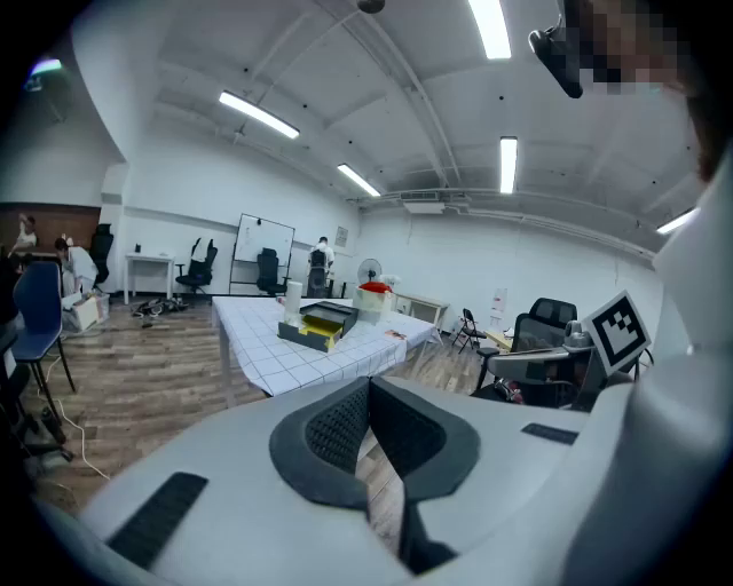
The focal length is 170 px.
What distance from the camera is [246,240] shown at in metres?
2.916

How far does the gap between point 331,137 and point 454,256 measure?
3573 millimetres

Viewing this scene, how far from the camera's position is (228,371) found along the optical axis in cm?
73.5

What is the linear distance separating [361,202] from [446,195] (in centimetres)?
236.7

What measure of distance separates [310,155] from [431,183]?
2.830 meters

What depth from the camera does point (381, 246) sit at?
16.135 ft

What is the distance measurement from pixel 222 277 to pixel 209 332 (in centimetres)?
160.3

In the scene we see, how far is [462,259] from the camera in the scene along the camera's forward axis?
11.913 ft

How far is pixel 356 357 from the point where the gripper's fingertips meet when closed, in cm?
45.6

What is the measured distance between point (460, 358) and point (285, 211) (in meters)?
4.570

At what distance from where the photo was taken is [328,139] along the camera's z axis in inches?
101.07

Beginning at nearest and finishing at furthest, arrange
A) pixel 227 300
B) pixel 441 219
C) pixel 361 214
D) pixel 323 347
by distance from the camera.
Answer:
pixel 323 347 → pixel 227 300 → pixel 441 219 → pixel 361 214

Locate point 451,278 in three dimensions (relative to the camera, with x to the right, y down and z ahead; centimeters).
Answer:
(192.7, -31.6, 373.5)

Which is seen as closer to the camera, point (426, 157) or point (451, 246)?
point (426, 157)

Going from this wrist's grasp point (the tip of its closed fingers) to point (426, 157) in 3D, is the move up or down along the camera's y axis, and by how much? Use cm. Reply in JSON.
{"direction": "up", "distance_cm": 266.3}

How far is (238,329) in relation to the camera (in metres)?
0.519

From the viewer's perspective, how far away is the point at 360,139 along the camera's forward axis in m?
2.612

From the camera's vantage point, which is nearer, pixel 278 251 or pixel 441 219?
pixel 278 251

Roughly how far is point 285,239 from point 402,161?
302.3 cm

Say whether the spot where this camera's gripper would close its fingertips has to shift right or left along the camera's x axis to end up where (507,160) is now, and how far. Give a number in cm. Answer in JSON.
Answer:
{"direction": "right", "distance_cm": 173.4}

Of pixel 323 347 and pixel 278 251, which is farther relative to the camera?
pixel 278 251

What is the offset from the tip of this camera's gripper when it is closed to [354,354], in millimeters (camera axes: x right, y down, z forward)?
(-52, 153, 447)

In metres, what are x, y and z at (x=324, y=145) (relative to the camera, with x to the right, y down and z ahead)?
(-0.854, -2.918, 2.780)

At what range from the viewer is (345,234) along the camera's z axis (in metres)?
5.019

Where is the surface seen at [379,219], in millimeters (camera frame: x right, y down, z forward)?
(365, -2253, 5061)

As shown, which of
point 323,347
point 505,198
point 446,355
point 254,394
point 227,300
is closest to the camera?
point 323,347

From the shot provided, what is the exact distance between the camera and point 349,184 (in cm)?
413.6
